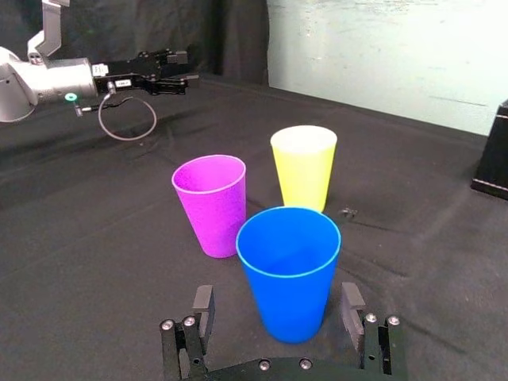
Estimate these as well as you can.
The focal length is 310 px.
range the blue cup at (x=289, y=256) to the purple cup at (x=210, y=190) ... 109 millimetres
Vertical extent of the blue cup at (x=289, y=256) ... 83 millimetres
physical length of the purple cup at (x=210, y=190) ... 92 millimetres
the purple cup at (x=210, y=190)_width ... 53 millimetres
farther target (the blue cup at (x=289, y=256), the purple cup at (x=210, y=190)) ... the purple cup
